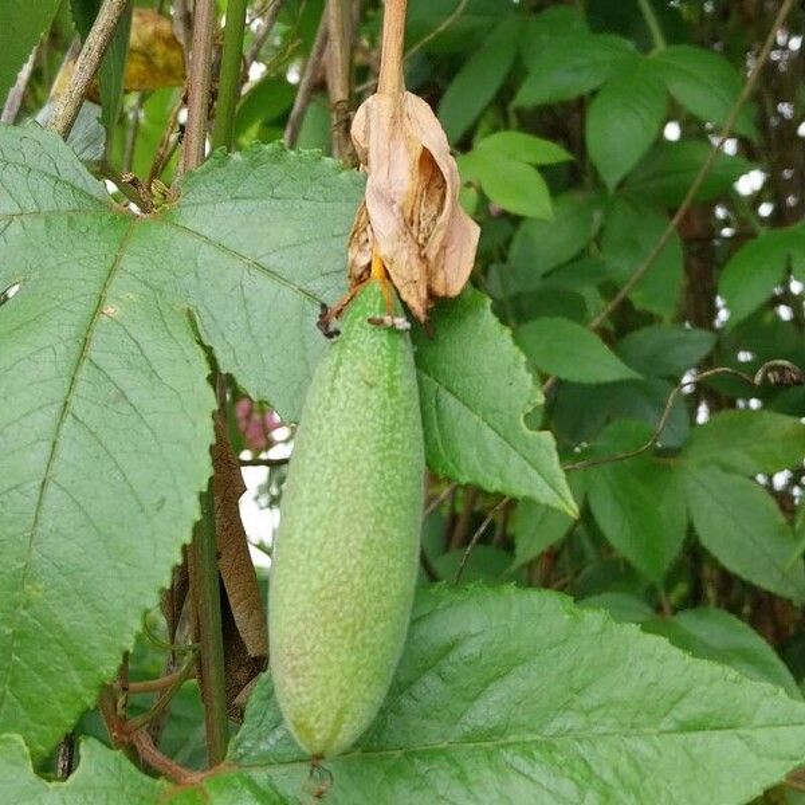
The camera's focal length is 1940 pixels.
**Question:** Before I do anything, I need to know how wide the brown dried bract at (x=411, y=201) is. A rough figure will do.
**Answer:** Side to side, the width of the brown dried bract at (x=411, y=201) is about 2 centimeters.

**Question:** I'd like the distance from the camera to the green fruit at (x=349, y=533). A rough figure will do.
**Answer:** Relative to the camera, the green fruit at (x=349, y=533) sits at a depth of 39 centimeters.

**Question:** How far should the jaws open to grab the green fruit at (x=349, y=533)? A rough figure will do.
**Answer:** Measured across, the green fruit at (x=349, y=533) comes to 3 centimeters.

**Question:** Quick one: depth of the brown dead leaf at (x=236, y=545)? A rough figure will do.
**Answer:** Along the camera's viewing axis, the brown dead leaf at (x=236, y=545) is 52 centimeters out.

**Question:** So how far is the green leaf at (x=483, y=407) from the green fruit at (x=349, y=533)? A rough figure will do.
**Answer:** Straight-line distance, the green leaf at (x=483, y=407) to the green fruit at (x=349, y=533): 6 centimeters.

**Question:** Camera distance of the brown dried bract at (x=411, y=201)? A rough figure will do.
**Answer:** The brown dried bract at (x=411, y=201) appears at a camera distance of 44 centimeters.

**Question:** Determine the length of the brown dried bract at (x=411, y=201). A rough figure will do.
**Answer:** In real life, the brown dried bract at (x=411, y=201) is about 5 centimeters long.

